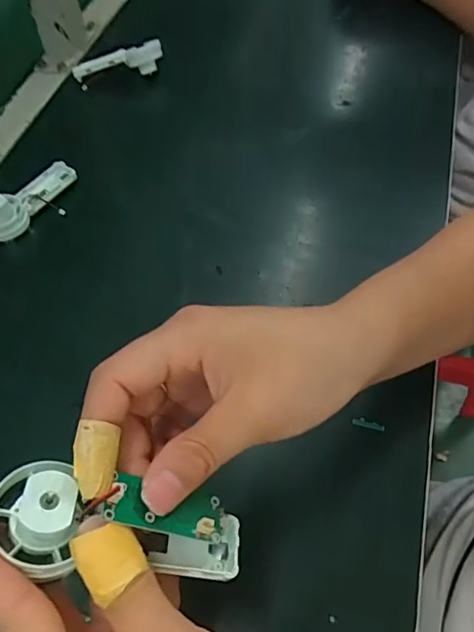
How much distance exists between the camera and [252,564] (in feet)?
1.01

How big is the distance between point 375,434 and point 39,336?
241 mm

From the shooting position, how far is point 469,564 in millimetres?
324

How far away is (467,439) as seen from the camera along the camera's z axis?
1.09m

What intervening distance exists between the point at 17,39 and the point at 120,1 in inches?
6.38

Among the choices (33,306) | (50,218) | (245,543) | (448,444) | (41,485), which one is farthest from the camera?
(448,444)

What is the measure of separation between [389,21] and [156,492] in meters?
0.71

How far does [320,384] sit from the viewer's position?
0.20 metres

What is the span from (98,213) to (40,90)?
0.20 metres

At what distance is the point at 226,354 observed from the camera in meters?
0.19

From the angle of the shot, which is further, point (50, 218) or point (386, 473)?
point (50, 218)

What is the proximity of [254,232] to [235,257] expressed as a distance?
0.106ft

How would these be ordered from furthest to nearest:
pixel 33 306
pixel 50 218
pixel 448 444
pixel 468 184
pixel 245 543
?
pixel 448 444 > pixel 468 184 > pixel 50 218 > pixel 33 306 > pixel 245 543

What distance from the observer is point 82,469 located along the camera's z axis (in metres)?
0.17

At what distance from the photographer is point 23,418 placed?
1.095 feet

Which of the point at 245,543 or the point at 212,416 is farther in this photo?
the point at 245,543

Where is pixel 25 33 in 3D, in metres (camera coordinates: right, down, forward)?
(-0.227, -0.302, 0.577)

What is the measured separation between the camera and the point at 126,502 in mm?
178

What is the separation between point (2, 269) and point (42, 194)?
7.7 centimetres

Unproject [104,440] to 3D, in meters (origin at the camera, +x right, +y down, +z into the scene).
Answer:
(-0.045, 0.043, 0.175)

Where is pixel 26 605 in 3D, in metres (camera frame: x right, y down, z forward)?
(-0.066, 0.090, 0.157)

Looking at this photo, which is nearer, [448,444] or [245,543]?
[245,543]

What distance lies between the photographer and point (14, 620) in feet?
0.51
